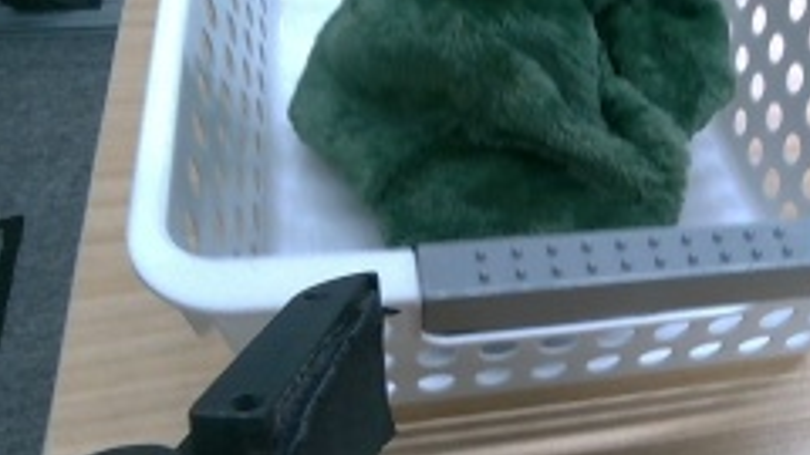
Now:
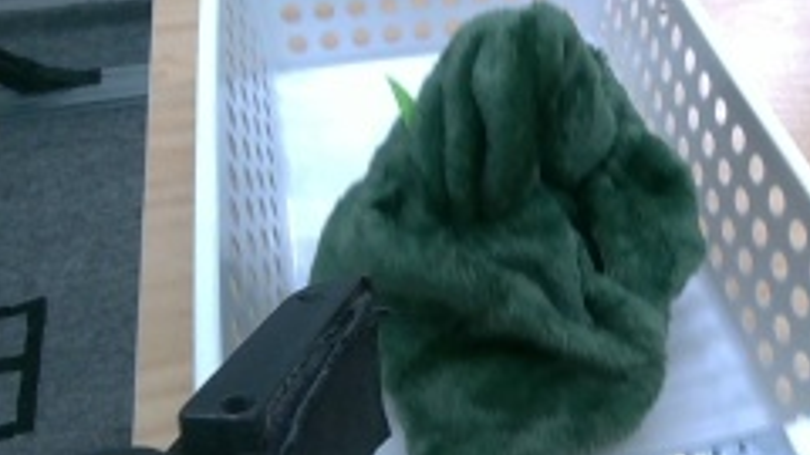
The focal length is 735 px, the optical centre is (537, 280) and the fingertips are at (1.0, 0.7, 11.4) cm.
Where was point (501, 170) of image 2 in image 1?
out of view
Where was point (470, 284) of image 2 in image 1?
[475, 53]
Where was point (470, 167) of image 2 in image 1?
out of view
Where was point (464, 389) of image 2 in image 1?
[456, 188]
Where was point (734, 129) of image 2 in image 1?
out of view
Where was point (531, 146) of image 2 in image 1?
out of view
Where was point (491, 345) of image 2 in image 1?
[491, 150]
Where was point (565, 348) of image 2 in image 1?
[575, 148]
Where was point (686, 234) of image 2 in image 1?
[716, 62]
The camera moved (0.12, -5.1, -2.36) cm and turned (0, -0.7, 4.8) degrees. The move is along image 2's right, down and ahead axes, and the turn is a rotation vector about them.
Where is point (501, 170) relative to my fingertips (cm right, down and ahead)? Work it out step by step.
In image 1: out of view, so can't triangulate
Depth by eye ≈ 19.9 cm
Right of the camera = (x - centre x) × depth / focal length = (501 - 537) × 19.9 / 735 = -1.0 cm
Down from the camera = (y - centre y) × depth / focal length = (170 - 280) × 19.9 / 735 = -3.0 cm
From the fingertips = (right, down, depth) - fingertips = (-1.0, -3.0, 19.9) - (1.0, 0.7, 11.4) = (-2.0, -3.7, 8.5) cm
Is that point where the fingertips would close? no
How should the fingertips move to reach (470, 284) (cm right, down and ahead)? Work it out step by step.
In image 1: (475, 53)
Lens distortion: small
Corrected for the turn = (475, 53) rotated by (0, 0.7, -4.8) degrees = (465, 59)
Disparity in y = 59 - 284 = -225 px
Pixels from centre = 59 - 280 = -221 px
Depth = (focal length × move down - pixels from centre × move ahead) / disparity = (735 × (-5.1) - (-221) × (-2.36)) / (-225) = (-3748.5 - 521.56) / (-225) = -4270.06 / (-225) = 19.0 cm
Right of the camera = (x - centre x) × depth / focal length = (470 - 537) × 19.0 / 735 = -1.7 cm
Down from the camera = (y - centre y) × depth / focal length = (284 - 280) × 19.0 / 735 = 0.1 cm
From the fingertips = (right, down, depth) - fingertips = (-1.7, 0.1, 19.0) - (1.0, 0.7, 11.4) = (-2.7, -0.6, 7.6) cm
Is that point where the fingertips would close? no
